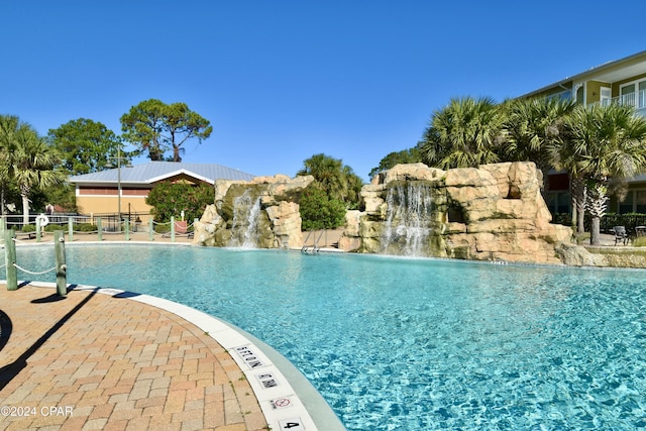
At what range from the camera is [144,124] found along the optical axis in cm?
4938

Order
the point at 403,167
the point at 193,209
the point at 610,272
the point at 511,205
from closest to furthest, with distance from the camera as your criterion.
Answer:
1. the point at 610,272
2. the point at 511,205
3. the point at 403,167
4. the point at 193,209

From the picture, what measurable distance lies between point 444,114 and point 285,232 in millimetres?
11640

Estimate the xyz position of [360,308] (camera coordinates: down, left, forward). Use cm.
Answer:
(192, -78, 770)

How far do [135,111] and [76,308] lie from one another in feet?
163

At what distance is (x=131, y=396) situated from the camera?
135 inches

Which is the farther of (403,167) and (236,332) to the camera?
(403,167)

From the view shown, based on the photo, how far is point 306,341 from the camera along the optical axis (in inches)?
226

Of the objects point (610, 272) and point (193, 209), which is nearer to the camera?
point (610, 272)

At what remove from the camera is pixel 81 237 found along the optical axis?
23531 mm

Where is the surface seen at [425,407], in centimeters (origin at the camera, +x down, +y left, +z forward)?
(199, -106, 387)

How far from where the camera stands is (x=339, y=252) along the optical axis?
17.3 m

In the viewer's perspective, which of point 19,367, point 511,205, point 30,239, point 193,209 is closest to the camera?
point 19,367

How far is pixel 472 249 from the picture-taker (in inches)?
583

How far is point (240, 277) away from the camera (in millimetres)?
11258

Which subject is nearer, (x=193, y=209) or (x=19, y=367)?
(x=19, y=367)

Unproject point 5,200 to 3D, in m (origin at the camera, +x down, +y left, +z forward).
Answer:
(-1.21, 25.42, 29.81)

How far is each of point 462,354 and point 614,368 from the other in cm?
184

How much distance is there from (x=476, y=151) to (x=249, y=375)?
2045 cm

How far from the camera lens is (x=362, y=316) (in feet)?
23.3

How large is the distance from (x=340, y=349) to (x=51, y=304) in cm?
536

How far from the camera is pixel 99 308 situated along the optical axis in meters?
6.53

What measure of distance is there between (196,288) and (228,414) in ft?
23.0
